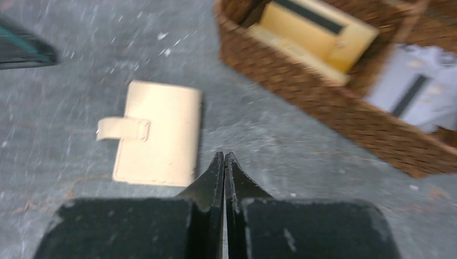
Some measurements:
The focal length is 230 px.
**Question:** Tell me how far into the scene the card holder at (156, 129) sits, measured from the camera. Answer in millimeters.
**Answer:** 239 millimeters.

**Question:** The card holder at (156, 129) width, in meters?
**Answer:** Looks like 0.105 meters.

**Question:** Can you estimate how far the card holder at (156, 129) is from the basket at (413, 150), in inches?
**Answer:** Estimated: 9.2 inches.

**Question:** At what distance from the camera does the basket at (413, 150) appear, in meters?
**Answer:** Estimated at 0.194 meters.

